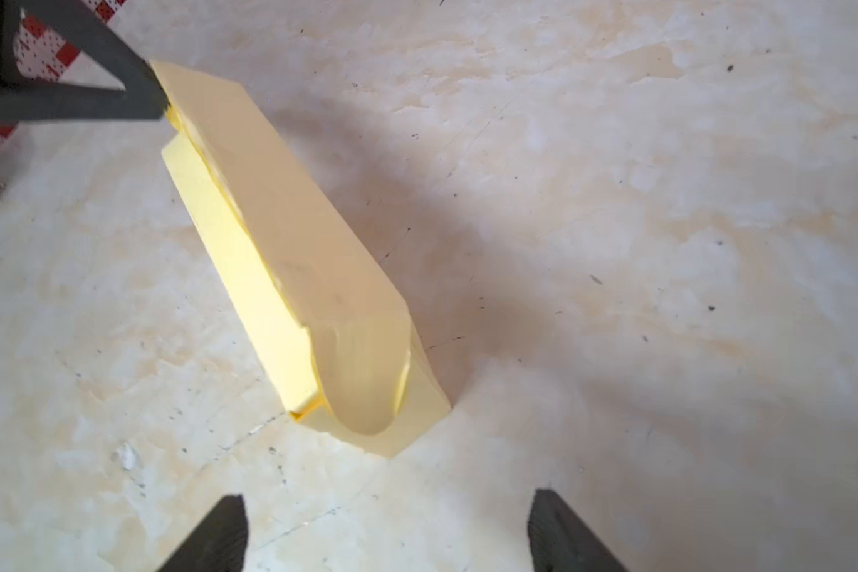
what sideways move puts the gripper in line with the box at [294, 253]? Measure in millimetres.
27 millimetres left
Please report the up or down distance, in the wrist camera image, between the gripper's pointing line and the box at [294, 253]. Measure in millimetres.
34 millimetres up
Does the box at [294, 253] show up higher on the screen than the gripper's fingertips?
yes
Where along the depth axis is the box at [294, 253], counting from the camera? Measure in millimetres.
135 millimetres
